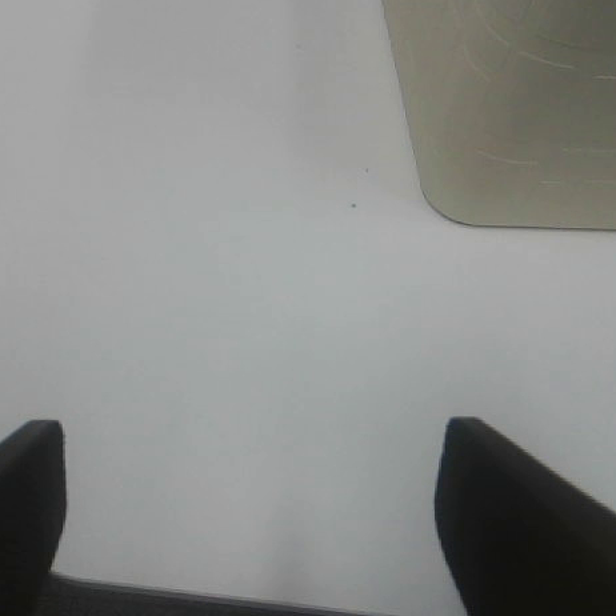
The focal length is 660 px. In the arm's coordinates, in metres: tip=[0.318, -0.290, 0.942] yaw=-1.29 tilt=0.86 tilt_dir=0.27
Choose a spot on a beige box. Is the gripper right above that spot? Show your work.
Beige box: at (544, 104)
Going straight down, the gripper lands at: (231, 583)
Error right in the image ≈ 0.153 m
Error up in the image ≈ 0.214 m
Image right, in the arm's axes = (cos(yaw), sin(yaw)) = (cos(-1.29), sin(-1.29)) = (0.277, -0.961)
Image up, in the arm's axes = (-sin(yaw), cos(yaw)) = (0.961, 0.277)
Move = error right × image right + error up × image up = 0.153 × (0.277, -0.961) + 0.214 × (0.961, 0.277) = (0.248, -0.088) m
Target = tip + move = (0.318, -0.290) + (0.248, -0.088) = (0.566, -0.378) m
Distance to move = √(0.248² + (-0.088)²) = 0.263 m
Lined up (within 0.02 m)? 0.263 ≥ 0.02, so no
